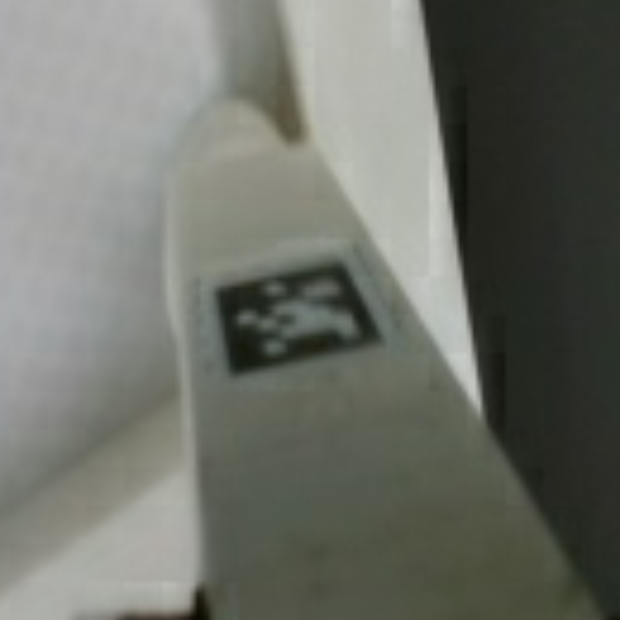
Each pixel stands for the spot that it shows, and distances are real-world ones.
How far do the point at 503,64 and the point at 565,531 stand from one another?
0.273 ft

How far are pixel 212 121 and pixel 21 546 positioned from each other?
0.232ft

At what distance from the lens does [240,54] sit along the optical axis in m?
0.179

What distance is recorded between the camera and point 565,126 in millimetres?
200

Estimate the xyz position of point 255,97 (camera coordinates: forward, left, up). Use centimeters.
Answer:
(18.1, 1.3, 2.9)

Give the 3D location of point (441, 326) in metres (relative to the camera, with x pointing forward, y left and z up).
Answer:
(0.173, -0.030, -0.002)

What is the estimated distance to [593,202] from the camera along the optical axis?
0.206 metres

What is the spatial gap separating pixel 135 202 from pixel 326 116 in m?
0.051

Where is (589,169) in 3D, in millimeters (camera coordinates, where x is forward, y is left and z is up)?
(204, -76, 22)

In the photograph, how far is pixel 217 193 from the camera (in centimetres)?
13.0

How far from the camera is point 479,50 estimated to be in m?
0.192

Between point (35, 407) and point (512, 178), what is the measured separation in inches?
4.98

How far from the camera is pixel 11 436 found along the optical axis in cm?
18.6

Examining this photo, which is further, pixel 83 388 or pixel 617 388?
pixel 617 388

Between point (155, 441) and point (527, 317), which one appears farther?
point (527, 317)

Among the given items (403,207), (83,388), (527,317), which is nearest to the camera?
(403,207)

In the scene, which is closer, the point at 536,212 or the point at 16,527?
the point at 16,527

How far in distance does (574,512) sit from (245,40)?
0.125 meters

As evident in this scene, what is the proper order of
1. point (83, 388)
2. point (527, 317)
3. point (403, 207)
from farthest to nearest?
1. point (527, 317)
2. point (83, 388)
3. point (403, 207)

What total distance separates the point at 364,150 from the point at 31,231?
80 millimetres

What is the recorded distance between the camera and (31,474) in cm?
18.9

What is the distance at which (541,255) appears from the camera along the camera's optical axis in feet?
0.676

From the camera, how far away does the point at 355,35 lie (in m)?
0.157
